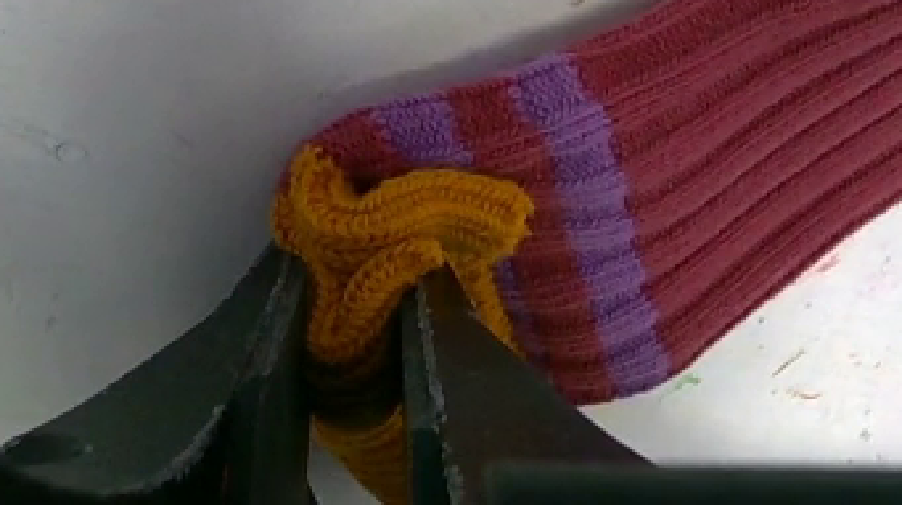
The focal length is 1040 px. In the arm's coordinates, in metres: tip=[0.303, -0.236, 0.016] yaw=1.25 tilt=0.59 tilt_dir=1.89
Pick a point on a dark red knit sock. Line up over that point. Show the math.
Dark red knit sock: pixel (831, 80)
Spot straight below the gripper: (338, 228)
Error right in the picture ≈ 0.083 m
Error up in the picture ≈ 0.013 m
Picture right, in the arm's axes = (cos(yaw), sin(yaw)) = (cos(1.25), sin(1.25)) = (0.315, 0.949)
Picture up, in the arm's axes = (-sin(yaw), cos(yaw)) = (-0.949, 0.315)
Move = error right × picture right + error up × picture up = 0.083 × (0.315, 0.949) + 0.013 × (-0.949, 0.315) = (0.014, 0.083) m
Goal = tip + move = (0.303, -0.236) + (0.014, 0.083) = (0.317, -0.153) m
Length of the move = √(0.014² + 0.083²) = 0.084 m
Lined up to begin with (within 0.02 m)? 0.084 ≥ 0.02, so no
